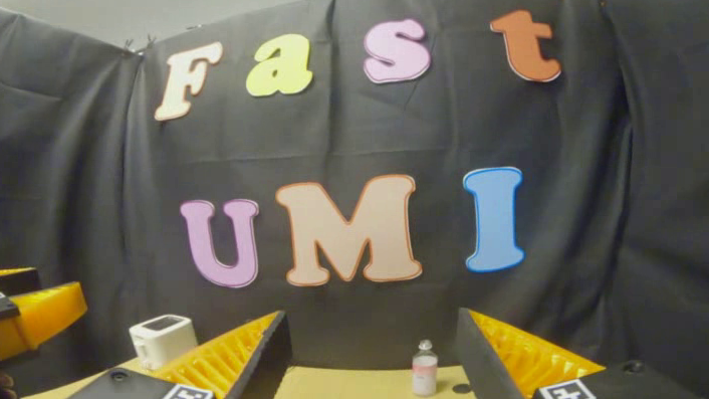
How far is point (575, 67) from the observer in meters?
0.72

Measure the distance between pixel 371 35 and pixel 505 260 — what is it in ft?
2.68

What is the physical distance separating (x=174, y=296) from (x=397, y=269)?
0.70 meters

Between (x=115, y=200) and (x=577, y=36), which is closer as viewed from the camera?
(x=577, y=36)

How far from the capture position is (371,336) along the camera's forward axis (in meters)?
0.83

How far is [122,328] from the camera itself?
0.79 meters

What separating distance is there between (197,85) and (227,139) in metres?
0.23

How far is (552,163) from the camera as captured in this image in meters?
0.75

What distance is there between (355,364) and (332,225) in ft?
1.57

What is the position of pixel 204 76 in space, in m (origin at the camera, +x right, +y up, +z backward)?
(-0.482, 0.431, -0.873)

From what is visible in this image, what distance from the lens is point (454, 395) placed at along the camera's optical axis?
0.65 m

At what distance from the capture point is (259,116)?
864 mm

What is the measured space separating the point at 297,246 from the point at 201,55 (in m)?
0.75

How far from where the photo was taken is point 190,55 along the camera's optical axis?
2.854 feet

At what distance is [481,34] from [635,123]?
56.3cm

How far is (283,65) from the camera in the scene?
86.2 centimetres

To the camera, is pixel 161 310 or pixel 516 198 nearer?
pixel 516 198

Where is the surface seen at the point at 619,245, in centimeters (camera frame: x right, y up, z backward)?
(77.4, -16.9, -70.6)

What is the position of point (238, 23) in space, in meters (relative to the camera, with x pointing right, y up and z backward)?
(-0.398, 0.654, -0.874)

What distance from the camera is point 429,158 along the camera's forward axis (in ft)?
2.63
